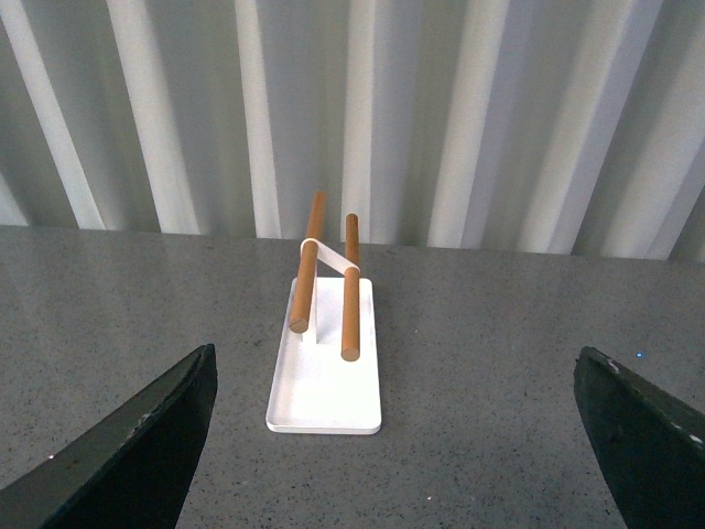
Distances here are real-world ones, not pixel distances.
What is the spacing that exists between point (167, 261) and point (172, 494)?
0.617m

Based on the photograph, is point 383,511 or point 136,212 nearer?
point 383,511

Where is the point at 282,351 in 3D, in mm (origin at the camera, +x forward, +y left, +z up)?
(483, 76, -88)

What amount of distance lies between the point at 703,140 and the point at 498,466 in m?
0.533

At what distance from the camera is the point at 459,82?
1.886ft

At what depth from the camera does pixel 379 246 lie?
0.720 m

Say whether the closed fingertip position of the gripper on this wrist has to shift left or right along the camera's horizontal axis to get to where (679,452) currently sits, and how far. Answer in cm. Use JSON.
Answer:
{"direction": "right", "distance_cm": 4.5}

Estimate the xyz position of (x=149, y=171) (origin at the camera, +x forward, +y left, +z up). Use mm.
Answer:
(653, 303, 148)

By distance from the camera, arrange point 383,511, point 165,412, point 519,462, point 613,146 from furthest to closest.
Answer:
point 613,146, point 519,462, point 383,511, point 165,412

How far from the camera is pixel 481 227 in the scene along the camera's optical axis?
2.274 ft

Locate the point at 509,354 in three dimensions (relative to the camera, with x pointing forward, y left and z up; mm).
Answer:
(503, -181, -96)

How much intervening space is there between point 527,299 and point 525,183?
187mm

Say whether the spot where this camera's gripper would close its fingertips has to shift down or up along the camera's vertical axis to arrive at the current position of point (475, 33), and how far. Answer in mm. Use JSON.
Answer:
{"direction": "up", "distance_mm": 313}

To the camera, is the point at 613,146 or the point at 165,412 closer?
the point at 165,412

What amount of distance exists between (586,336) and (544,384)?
0.118 metres

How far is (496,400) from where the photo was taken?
1.449 feet

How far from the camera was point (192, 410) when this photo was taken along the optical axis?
86 millimetres

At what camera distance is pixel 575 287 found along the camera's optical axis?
2.113 feet

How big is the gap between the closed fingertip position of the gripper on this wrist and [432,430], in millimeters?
337

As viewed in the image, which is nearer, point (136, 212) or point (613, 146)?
point (613, 146)

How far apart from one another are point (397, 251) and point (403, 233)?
0.035 m

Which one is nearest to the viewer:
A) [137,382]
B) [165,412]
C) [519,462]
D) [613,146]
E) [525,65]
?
[165,412]

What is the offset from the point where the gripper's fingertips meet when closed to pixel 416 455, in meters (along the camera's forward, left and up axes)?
(0.282, -0.048, -0.140)

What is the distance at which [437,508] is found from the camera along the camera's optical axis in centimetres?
34.3

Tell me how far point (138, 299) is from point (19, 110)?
0.347 m

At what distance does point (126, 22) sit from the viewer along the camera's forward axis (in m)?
0.526

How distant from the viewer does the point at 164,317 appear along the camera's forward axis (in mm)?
529
